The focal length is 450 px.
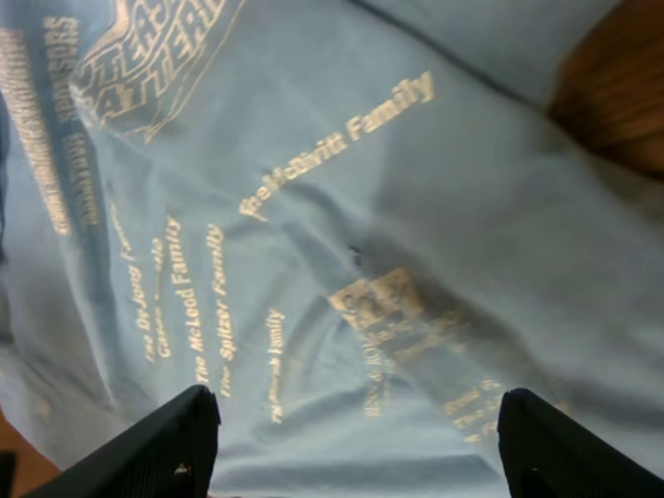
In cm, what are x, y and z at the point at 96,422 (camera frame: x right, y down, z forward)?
(-18.5, 13.7, 36.3)

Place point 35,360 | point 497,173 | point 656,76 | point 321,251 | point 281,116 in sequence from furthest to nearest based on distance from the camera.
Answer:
point 35,360, point 321,251, point 281,116, point 497,173, point 656,76

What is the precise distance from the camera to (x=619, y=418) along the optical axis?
0.559ft

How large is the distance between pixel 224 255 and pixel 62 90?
4.09 inches

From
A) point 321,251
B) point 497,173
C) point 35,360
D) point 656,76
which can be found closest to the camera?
point 656,76

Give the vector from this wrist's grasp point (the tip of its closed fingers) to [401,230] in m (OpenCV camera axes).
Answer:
(0.022, -0.042, 0.078)

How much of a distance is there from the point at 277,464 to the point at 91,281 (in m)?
0.158

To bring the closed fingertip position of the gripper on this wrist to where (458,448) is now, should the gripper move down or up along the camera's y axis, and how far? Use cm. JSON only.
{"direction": "down", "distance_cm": 6.3}

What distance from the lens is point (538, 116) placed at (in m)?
0.133

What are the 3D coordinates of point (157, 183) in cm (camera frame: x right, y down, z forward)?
(-8.1, -3.1, 21.4)

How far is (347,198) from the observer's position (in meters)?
0.175

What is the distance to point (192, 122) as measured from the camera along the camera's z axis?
0.188 metres

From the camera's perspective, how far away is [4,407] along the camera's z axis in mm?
422

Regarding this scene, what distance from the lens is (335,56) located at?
5.95 inches

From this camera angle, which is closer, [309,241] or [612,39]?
[612,39]

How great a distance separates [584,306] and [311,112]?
0.121 metres

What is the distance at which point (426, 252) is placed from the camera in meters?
0.172

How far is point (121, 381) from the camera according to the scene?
12.41 inches

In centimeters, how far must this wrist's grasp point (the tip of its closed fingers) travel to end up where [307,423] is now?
17.3

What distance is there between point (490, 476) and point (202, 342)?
6.58 inches

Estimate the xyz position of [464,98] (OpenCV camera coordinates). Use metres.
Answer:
(0.042, -0.048, 0.140)

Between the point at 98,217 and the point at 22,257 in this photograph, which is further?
the point at 22,257

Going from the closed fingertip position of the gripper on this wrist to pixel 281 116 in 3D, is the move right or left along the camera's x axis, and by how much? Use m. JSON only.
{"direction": "left", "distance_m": 0.024}

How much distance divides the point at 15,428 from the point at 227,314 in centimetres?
34.1

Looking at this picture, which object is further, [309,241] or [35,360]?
[35,360]

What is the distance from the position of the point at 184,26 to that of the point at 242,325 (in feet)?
0.461

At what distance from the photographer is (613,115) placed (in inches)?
4.92
